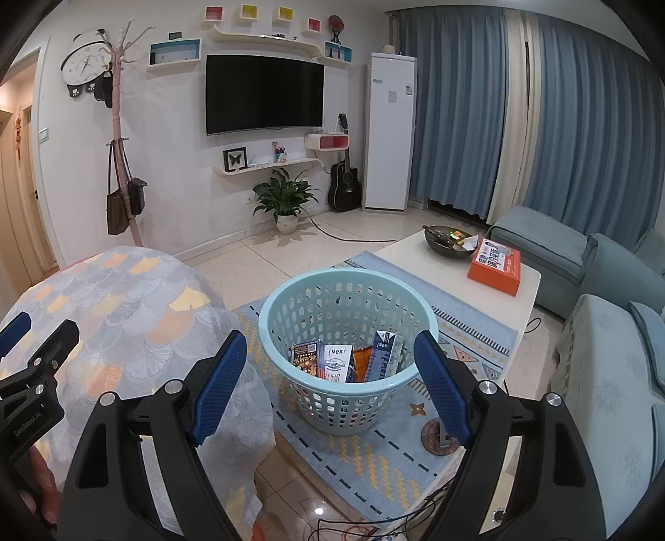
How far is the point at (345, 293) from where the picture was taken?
Estimated at 0.49 m.
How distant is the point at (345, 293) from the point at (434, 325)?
0.19 m
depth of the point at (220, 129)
It's about 1.47 m away.
